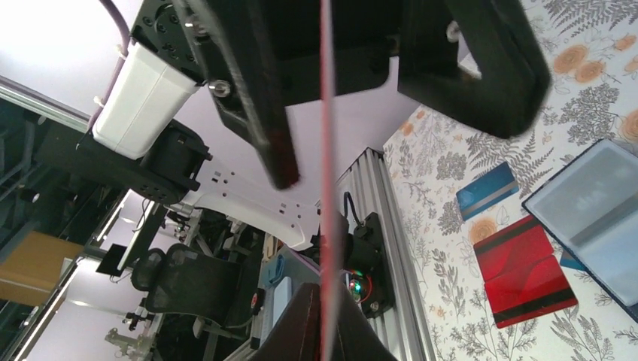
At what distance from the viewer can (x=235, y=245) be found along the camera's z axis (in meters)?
2.407

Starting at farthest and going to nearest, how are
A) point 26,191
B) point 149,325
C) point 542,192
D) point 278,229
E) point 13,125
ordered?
point 26,191, point 13,125, point 149,325, point 278,229, point 542,192

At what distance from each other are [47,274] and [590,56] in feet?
14.883

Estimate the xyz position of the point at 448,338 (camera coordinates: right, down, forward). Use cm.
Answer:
(15.8, 19.3, 39.8)

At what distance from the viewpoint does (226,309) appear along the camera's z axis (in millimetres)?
2059

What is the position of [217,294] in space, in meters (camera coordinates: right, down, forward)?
(-0.667, 0.721, 2.091)

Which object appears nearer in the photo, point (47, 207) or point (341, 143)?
point (341, 143)

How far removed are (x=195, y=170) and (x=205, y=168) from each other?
0.012 meters

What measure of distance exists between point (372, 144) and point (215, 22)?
0.750 meters

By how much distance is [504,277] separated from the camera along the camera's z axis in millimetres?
370

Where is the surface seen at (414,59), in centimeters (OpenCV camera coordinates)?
(3.4, -4.5, 11.6)

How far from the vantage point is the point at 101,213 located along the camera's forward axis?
13.202 feet

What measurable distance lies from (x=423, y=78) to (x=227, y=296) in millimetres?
2222

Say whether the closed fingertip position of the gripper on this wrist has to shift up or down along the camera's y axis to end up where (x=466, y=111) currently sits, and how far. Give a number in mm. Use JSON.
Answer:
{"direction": "up", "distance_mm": 52}

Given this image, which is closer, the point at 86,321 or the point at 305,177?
the point at 305,177

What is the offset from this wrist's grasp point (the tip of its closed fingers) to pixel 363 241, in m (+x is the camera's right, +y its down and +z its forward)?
(0.072, 0.068, 0.467)

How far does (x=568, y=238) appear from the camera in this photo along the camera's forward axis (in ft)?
1.024

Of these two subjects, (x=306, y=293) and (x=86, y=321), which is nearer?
(x=306, y=293)

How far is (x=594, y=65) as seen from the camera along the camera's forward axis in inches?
15.04

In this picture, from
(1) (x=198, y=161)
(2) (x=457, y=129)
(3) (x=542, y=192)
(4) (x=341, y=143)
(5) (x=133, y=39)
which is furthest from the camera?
(4) (x=341, y=143)

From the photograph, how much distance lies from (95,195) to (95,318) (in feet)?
5.295

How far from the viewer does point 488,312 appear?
367 mm

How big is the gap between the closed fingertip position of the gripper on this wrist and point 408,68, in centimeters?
8.7

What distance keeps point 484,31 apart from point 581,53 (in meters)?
0.466

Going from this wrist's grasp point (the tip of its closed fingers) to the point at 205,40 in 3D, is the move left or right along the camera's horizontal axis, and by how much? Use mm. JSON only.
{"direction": "left", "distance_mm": 43}

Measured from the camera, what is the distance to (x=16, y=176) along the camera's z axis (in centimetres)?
363.2

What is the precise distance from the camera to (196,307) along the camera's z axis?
204.0 cm
